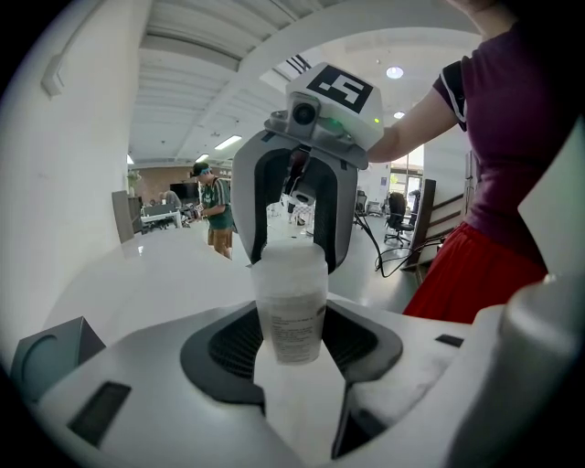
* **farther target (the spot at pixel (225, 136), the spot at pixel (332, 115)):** the spot at pixel (225, 136)
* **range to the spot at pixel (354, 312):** 2.7 in
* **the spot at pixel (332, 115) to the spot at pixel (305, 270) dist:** 5.1 in
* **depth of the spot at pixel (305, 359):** 3.0 in
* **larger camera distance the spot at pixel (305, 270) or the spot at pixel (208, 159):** the spot at pixel (208, 159)
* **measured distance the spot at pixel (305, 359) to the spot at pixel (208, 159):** 212.5 in
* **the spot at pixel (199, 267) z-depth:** 13.4 in
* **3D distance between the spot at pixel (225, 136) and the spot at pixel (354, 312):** 168.2 in
